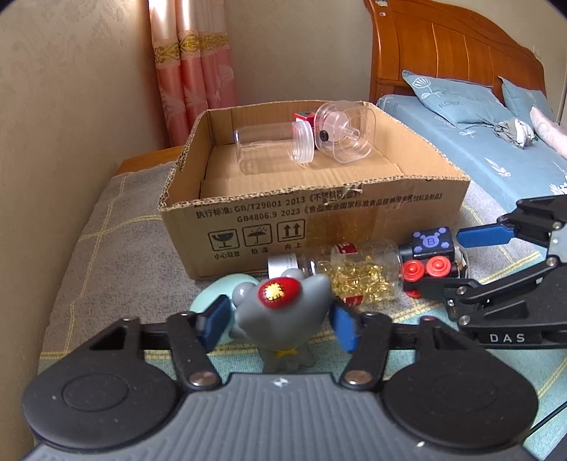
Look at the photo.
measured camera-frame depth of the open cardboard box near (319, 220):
19cm
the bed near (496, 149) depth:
68cm
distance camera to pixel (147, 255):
23cm
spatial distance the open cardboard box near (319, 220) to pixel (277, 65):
127cm
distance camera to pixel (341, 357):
16cm
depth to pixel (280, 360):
15cm
